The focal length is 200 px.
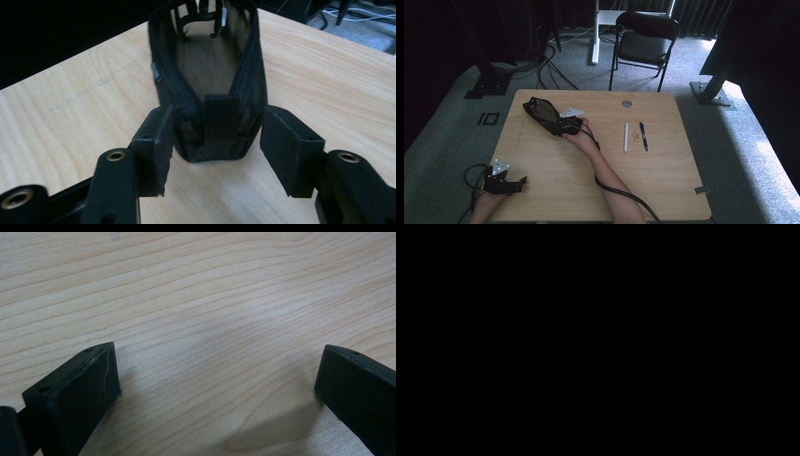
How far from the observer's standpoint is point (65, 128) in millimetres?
204

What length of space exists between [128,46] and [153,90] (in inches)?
4.10

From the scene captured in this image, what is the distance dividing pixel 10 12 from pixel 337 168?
429mm

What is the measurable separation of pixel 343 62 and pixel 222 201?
0.225 m

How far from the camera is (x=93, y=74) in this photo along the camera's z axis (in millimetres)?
256

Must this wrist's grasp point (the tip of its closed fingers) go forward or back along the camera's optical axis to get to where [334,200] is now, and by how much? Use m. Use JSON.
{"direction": "back", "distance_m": 0.050}

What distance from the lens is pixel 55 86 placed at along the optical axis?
0.245 m

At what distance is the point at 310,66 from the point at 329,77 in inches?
0.99

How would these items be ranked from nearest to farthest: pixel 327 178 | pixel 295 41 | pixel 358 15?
pixel 327 178 → pixel 295 41 → pixel 358 15

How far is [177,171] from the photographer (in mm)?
169

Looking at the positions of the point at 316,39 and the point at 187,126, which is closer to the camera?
the point at 187,126

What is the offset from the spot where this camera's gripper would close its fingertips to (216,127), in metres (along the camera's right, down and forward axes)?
(0.003, 0.003, 0.018)

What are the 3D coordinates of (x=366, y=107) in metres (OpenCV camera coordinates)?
(0.169, -0.004, 0.202)

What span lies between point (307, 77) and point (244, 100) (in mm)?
158

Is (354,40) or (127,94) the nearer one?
(127,94)

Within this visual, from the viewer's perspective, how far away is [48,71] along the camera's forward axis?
0.865 ft

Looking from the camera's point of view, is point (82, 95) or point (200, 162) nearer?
point (200, 162)

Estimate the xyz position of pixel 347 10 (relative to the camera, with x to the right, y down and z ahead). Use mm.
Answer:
(1118, -753, 1500)

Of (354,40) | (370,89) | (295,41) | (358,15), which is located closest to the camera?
(370,89)

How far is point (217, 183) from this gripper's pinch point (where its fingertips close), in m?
0.071

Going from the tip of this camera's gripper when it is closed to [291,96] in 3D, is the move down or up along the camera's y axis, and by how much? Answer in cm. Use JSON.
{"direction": "up", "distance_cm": 2.3}

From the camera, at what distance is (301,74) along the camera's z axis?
0.237 metres

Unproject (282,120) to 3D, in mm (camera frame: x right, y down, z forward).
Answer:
(35, 4, 84)

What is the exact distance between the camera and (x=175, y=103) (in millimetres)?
121

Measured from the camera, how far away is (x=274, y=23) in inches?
12.29

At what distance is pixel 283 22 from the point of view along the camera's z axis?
315 millimetres
